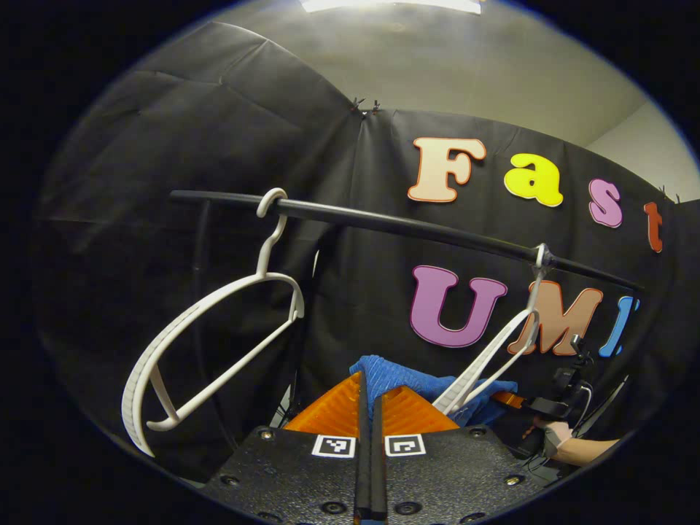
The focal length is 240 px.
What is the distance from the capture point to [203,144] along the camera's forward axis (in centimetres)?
38.5

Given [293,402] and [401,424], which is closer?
[401,424]

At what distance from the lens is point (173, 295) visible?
1.378 feet

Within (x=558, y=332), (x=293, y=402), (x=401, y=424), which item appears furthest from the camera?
(x=293, y=402)

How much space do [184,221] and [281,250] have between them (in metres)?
0.35

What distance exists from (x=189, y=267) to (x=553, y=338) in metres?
1.07

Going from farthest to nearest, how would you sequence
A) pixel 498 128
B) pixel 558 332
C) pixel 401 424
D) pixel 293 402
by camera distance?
pixel 293 402 > pixel 498 128 > pixel 558 332 > pixel 401 424

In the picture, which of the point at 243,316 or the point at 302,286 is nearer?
the point at 243,316

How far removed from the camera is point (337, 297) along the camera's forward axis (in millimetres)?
868

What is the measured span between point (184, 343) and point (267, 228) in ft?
1.42

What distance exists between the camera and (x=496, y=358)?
0.59 metres

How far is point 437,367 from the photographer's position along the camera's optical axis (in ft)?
2.29

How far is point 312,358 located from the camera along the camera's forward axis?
916 mm

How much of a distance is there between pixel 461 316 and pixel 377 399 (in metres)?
0.69

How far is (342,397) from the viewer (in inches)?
4.15

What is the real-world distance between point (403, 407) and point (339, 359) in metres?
0.85

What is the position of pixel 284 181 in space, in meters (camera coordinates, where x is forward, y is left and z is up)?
(0.634, 0.197, 0.272)

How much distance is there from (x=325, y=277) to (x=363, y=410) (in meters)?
0.80

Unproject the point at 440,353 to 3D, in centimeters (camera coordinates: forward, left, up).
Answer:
(70.3, -30.5, -35.6)

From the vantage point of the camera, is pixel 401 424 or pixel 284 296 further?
pixel 284 296

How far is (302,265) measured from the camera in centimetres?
80.7

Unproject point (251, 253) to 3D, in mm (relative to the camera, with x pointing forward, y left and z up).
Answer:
(619, 278, 30)

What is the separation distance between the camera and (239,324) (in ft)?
1.96
